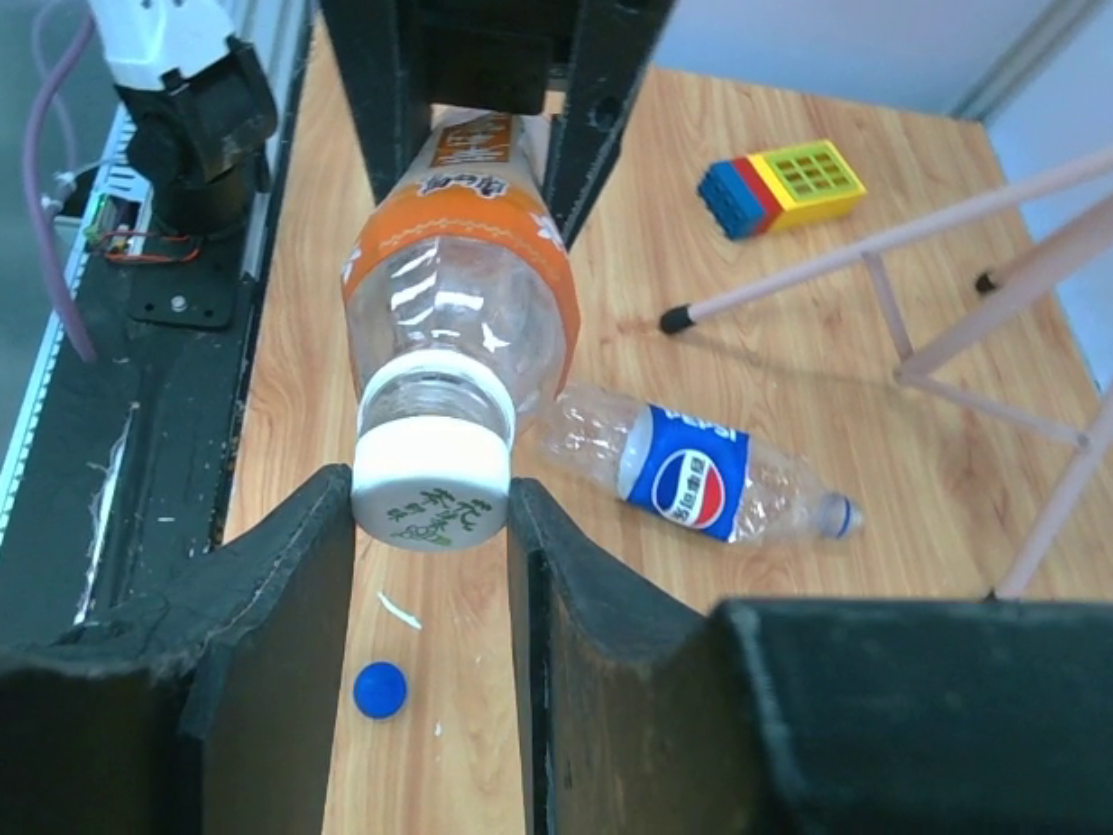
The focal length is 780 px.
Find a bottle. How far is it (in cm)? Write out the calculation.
Position in the image: (684, 466)
Edge pixels: (682, 523), (720, 425)
Size in the image = √((720 − 682)² + (523 − 425)²) = 105 px
Physical size ≈ 7.2 cm
Distance from the camera = focal length × physical size ÷ size in the image = 780 × 7.2 ÷ 105 = 53.5 cm
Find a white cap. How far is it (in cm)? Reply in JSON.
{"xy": [428, 460], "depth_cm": 13.5}
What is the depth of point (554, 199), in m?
0.21
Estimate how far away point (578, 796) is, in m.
0.06
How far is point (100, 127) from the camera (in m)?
0.61
